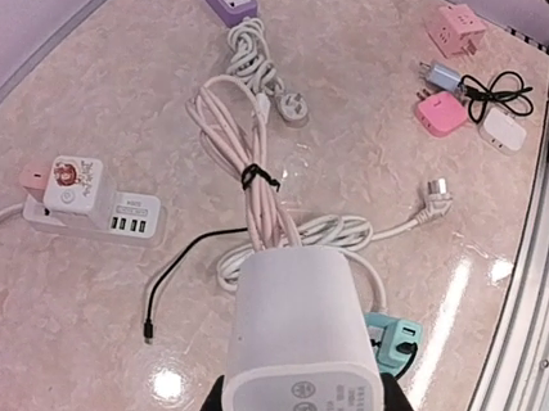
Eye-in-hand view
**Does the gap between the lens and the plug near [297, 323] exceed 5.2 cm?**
Yes.

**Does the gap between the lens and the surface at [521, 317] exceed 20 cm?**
Yes.

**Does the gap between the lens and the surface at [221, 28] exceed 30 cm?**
Yes.

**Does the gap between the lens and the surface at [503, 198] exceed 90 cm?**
No.

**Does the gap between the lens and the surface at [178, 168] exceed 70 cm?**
No.

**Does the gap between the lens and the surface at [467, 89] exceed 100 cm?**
No.

